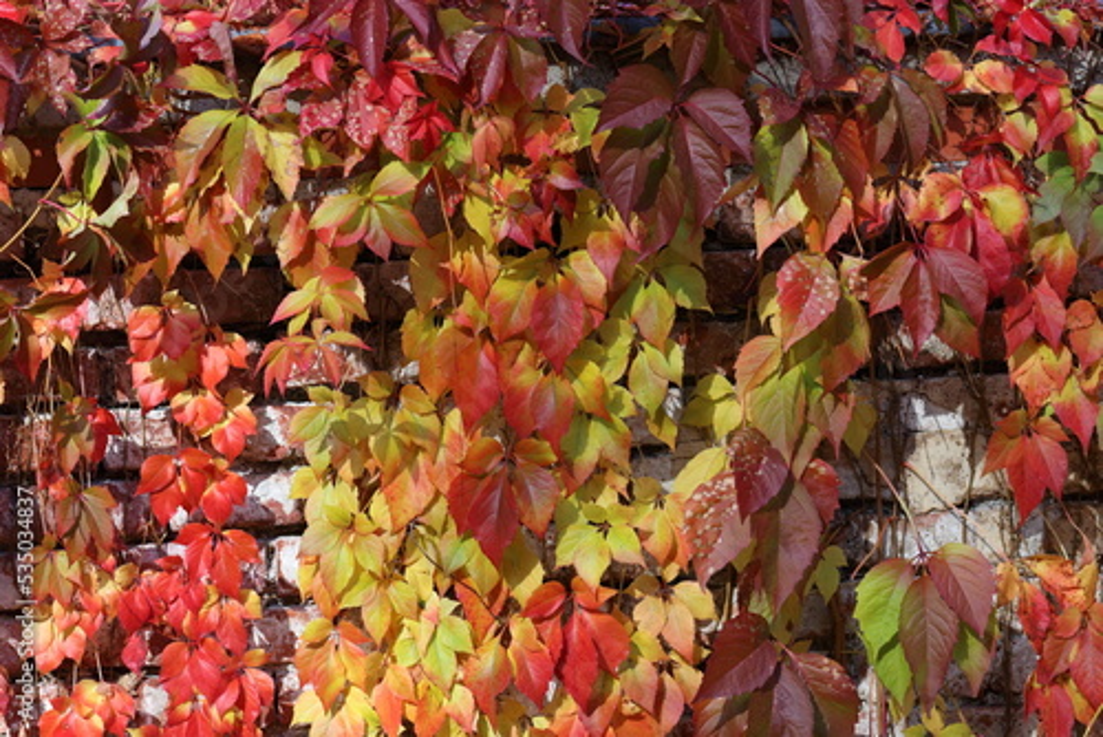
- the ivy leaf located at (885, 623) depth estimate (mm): 1181
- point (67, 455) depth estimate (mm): 1264
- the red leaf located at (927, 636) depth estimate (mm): 1164
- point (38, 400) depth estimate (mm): 1285
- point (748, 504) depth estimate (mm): 1161
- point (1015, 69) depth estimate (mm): 1233
